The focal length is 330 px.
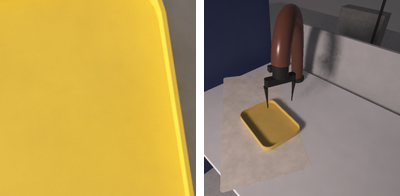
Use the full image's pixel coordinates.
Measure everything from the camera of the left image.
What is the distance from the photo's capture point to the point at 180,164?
225mm

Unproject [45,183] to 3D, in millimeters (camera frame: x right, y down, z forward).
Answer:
(-36, 59, 234)

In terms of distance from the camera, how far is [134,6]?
23.1cm

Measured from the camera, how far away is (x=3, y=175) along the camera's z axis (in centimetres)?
23.7

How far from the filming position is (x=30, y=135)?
236 millimetres

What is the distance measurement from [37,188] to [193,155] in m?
0.110

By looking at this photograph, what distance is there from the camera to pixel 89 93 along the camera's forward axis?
232 millimetres

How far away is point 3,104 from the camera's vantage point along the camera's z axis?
0.238 m

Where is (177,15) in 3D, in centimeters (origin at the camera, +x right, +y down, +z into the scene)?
(5.5, -5.8, 23.1)

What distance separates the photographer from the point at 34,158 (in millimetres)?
235

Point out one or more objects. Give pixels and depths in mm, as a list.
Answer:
- tray [51, 120]: 234 mm

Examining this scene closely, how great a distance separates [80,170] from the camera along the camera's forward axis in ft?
0.760
